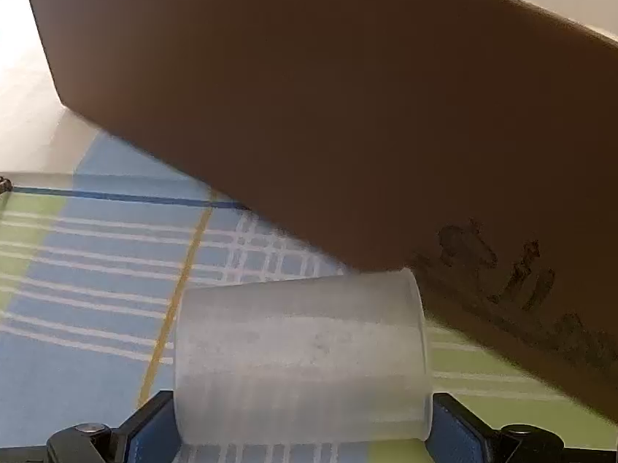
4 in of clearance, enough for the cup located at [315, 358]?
yep

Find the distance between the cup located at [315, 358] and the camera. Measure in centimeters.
12.3 cm

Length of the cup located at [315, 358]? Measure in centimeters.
5.9 cm

